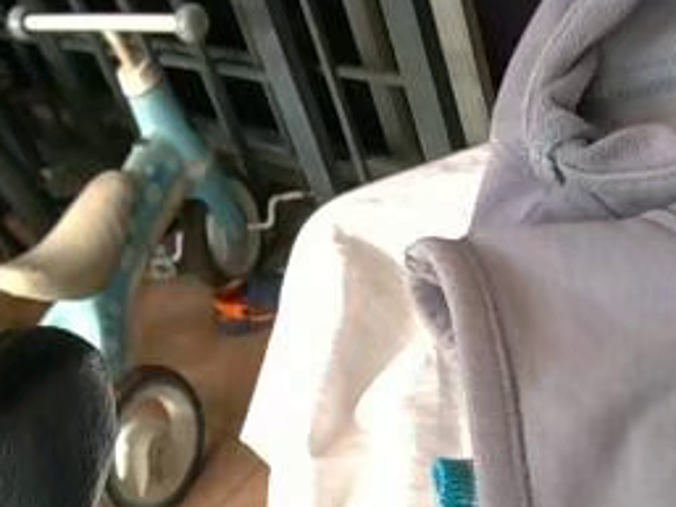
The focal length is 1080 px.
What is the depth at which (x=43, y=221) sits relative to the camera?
4.611 ft

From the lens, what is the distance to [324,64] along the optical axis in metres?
1.306

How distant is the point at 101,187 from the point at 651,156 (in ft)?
3.595

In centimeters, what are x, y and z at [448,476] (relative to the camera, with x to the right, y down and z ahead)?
(2.5, 4.9, 23.3)

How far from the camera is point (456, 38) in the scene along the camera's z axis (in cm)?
127.7

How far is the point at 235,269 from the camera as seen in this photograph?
4.647ft

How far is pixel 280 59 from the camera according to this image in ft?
4.266

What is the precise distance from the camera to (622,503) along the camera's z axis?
19.5 centimetres

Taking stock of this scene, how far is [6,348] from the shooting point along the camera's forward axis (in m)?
0.095

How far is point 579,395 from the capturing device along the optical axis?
21.1 cm

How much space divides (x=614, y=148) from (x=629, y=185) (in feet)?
0.034

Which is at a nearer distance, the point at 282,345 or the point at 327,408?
the point at 327,408

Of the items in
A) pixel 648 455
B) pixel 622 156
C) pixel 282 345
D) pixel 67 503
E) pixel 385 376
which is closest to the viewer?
pixel 67 503

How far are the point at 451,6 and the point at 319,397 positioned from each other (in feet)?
3.209

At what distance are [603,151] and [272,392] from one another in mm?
205

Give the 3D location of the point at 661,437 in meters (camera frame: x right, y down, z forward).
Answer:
(0.061, 0.034, 0.198)

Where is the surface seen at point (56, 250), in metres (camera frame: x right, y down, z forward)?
(-0.304, -0.002, 1.200)

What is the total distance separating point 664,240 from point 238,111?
1.215 meters

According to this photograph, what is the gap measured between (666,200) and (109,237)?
105.2cm

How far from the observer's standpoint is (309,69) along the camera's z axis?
134.6cm

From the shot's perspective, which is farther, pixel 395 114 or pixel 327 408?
pixel 395 114

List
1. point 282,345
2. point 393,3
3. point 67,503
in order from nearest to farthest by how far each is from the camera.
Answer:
point 67,503
point 282,345
point 393,3

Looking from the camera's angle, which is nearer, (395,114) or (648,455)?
(648,455)
